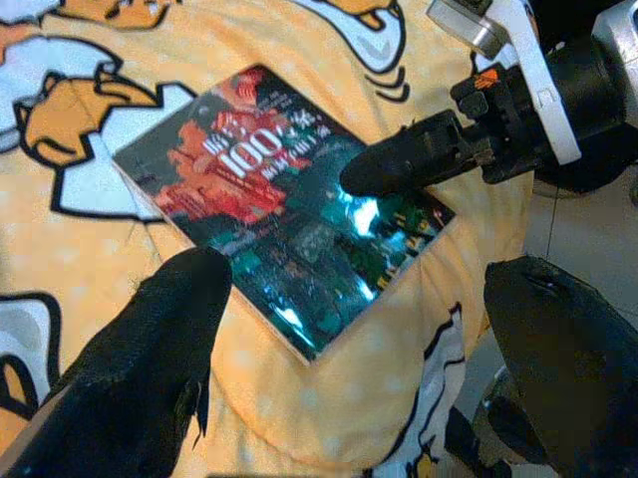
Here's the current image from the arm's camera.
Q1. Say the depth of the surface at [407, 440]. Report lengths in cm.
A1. 26.5 centimetres

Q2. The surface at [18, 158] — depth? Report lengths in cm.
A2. 28.6 centimetres

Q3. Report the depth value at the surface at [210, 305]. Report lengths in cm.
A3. 8.7 centimetres

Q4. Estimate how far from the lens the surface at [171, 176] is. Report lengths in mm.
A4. 281 millimetres

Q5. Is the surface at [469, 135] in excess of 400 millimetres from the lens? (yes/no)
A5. No

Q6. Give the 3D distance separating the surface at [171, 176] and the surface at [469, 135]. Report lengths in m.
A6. 0.194 metres

